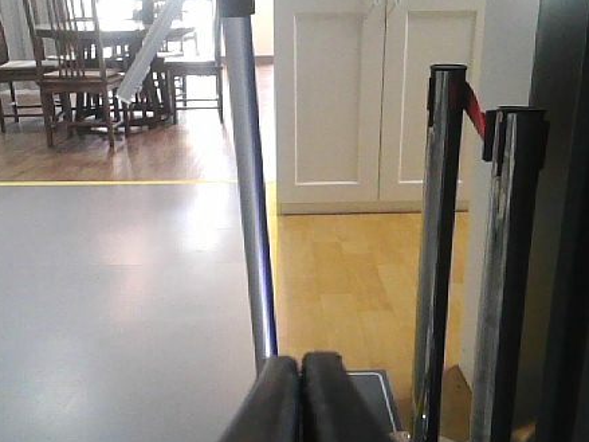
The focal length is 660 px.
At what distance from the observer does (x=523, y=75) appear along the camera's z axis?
131.3 centimetres

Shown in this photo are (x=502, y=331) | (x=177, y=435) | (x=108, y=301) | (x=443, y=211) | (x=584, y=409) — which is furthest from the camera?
(x=108, y=301)

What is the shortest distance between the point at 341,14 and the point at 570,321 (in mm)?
2324

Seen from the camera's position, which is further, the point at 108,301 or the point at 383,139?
the point at 383,139

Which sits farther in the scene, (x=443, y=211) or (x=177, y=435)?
(x=177, y=435)

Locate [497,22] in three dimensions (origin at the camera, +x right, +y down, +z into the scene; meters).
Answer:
(0.453, -0.444, 1.493)

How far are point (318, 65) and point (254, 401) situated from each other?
259.3 centimetres

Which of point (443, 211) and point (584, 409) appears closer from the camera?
point (584, 409)

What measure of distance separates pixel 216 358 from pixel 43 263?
1013 millimetres

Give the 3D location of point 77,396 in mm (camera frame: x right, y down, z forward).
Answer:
(-554, 449, 1710)

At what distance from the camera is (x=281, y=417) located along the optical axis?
0.301 ft

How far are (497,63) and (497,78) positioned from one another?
0.033 metres

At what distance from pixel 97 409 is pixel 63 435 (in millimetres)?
111

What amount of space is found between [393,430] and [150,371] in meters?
0.692

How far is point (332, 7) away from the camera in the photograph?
2.535 metres

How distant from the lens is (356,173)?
2748 mm

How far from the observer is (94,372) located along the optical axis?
1808 millimetres

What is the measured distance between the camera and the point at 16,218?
302.3cm

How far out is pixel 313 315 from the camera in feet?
6.563

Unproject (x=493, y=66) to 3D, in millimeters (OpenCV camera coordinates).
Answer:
(452, -351, 1515)

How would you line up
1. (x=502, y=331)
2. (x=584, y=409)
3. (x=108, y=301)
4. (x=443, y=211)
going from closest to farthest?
(x=584, y=409) < (x=502, y=331) < (x=443, y=211) < (x=108, y=301)

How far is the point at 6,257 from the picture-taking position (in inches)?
102.22

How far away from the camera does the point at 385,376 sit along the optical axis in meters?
1.679
